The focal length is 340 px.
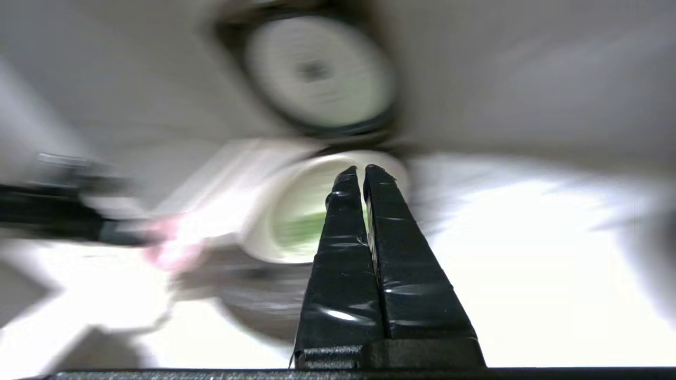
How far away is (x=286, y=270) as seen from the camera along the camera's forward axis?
0.396m

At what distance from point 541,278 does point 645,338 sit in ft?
0.388

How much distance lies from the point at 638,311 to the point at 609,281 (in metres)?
0.042

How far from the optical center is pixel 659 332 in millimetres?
385

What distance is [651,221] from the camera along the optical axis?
1.514 feet

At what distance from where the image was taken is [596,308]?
16.52 inches

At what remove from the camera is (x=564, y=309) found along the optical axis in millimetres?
432

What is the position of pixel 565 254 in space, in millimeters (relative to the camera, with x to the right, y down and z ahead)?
(319, 91, 477)

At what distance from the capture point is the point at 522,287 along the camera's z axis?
467mm

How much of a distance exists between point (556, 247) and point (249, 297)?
1.412ft

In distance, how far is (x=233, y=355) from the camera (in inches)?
20.33

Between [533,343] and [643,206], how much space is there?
0.260m

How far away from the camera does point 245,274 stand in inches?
16.63

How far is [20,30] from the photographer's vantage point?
22.83 inches

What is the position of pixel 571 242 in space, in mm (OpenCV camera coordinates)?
(333, 75, 484)

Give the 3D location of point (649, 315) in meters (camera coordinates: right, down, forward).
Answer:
(0.366, 0.149, 0.397)

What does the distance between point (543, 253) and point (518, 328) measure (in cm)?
12.0

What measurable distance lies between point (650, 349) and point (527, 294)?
0.128 meters
